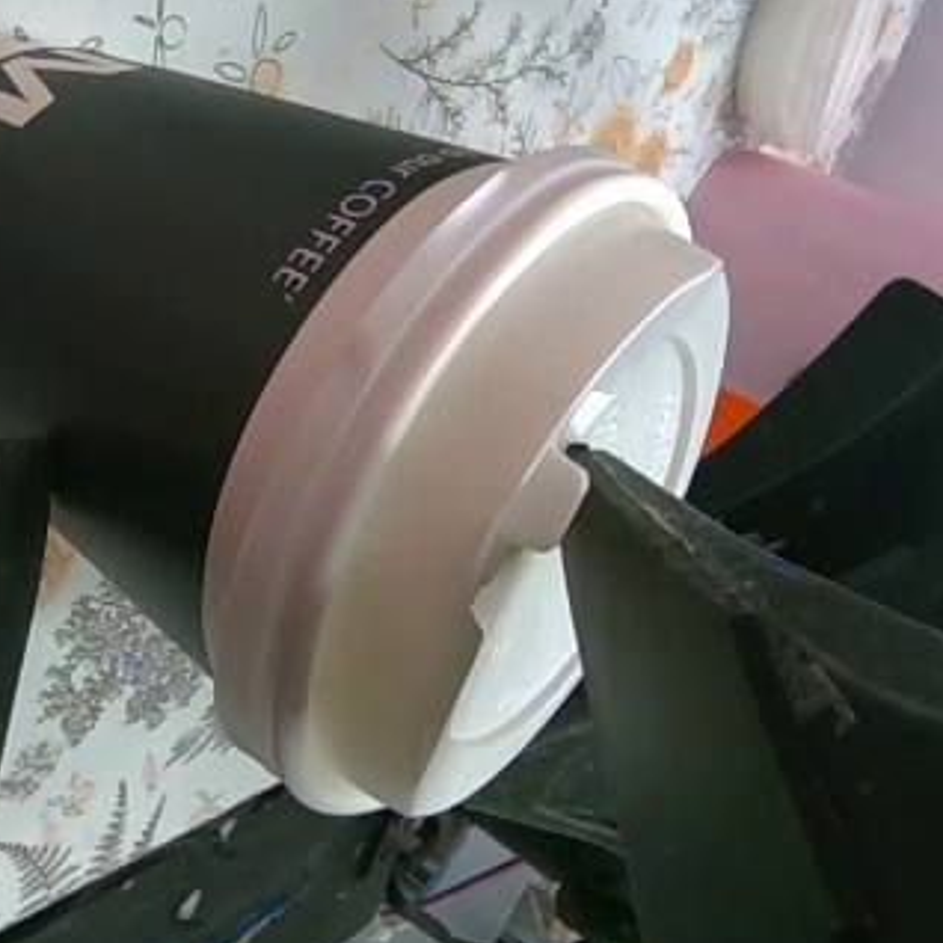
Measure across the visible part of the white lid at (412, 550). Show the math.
Physical size: about 7.7 cm
Endpoints: (285, 781), (624, 166)
Size in the image = sqrt((624 - 285)^2 + (781 - 166)^2) = 702 px
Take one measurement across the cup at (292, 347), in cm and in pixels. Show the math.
Physical size: about 7.0 cm
Endpoints: (77, 541), (500, 161)
Size in the image = sqrt((500 - 77)^2 + (541 - 161)^2) = 569 px
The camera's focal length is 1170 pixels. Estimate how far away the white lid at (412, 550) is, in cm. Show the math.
Distance = focal length * physical size / size in the image = 1170 * 7.7 / 702 = 12.8 cm
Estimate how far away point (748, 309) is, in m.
0.481
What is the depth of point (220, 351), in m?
0.126
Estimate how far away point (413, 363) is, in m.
0.114
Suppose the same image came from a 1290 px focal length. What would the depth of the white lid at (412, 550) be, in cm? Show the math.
Distance = focal length * physical size / size in the image = 1290 * 7.7 / 702 = 14.1 cm
